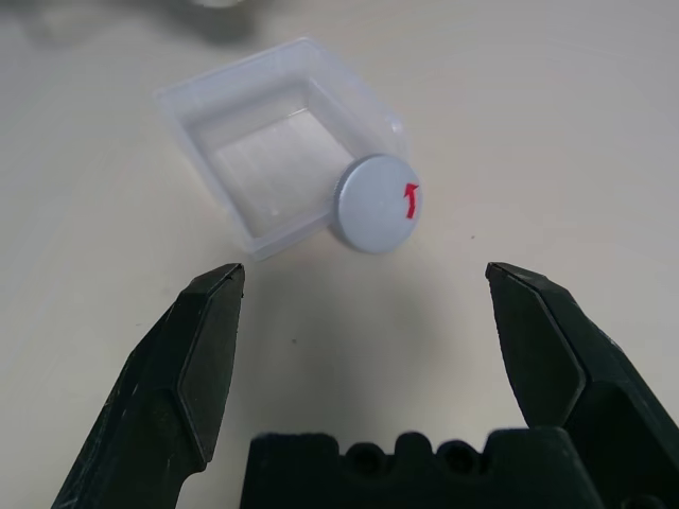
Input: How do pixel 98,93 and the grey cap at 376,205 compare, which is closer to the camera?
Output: Should be the grey cap at 376,205.
